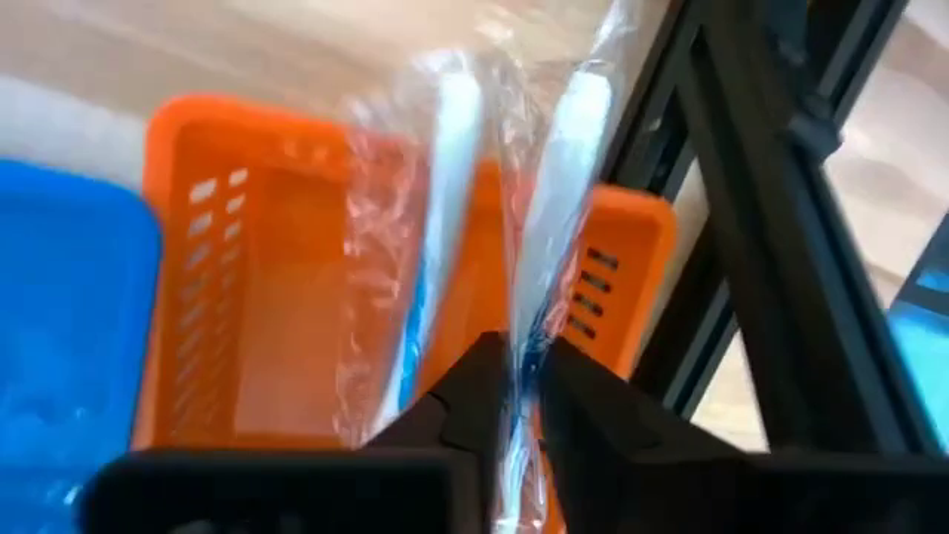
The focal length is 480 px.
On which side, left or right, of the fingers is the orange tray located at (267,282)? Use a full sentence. Aligning the TCP with the orange tray located at (267,282) requires a shift to the left.
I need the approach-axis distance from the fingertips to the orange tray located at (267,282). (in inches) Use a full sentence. To be level with the orange tray located at (267,282), the gripper must still advance 1.6 inches.
